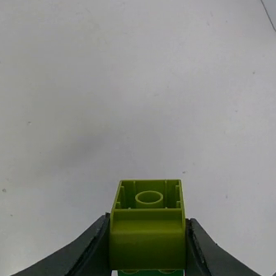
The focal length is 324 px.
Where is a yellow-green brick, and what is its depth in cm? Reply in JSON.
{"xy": [146, 219], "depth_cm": 13.6}
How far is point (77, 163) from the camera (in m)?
0.309
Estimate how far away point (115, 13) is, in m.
0.320
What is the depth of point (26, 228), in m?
0.290
